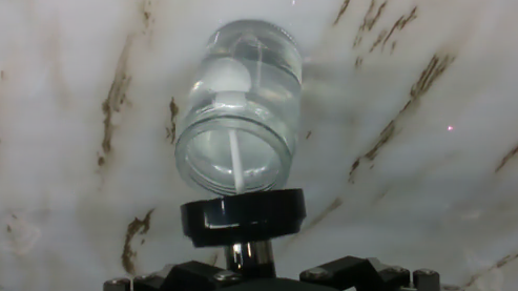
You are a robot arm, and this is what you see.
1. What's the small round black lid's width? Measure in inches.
Width-wise, the small round black lid comes in at 0.9 inches.
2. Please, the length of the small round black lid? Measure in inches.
The longest visible dimension of the small round black lid is 2.4 inches.
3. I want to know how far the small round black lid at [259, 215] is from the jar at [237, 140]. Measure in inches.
Measured point to point, the small round black lid at [259, 215] and the jar at [237, 140] are 1.7 inches apart.
